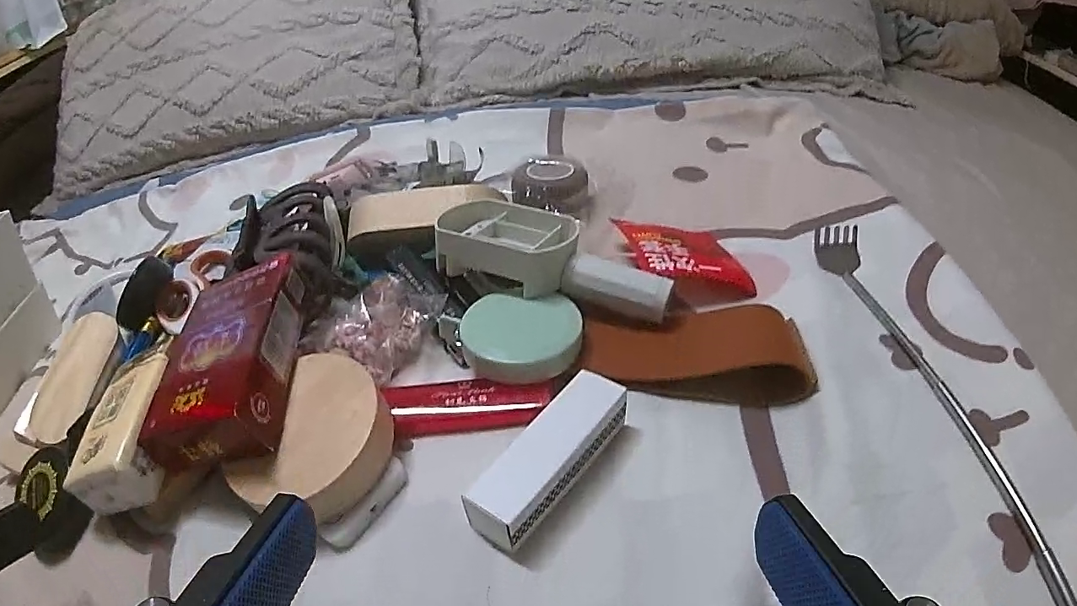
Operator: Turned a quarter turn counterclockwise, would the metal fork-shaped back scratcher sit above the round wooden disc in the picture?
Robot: yes
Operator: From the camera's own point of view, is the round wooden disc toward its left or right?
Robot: left
